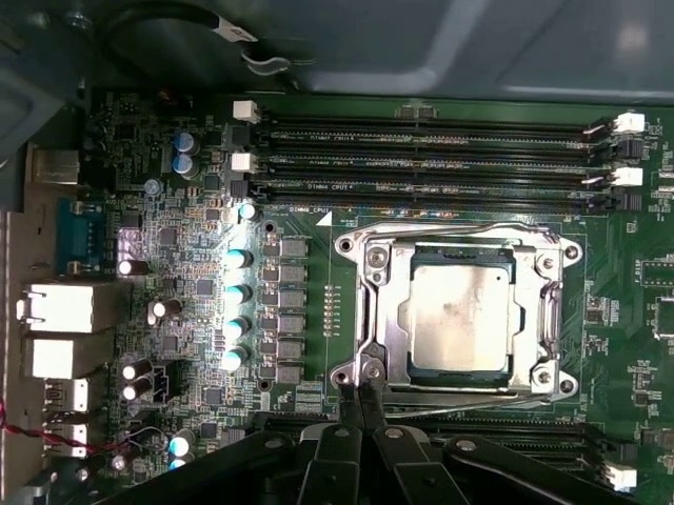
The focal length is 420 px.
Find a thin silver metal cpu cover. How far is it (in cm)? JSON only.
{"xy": [460, 305], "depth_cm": 16.6}
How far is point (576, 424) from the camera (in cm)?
17.3
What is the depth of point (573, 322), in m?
0.174
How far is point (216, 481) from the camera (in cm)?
8.9
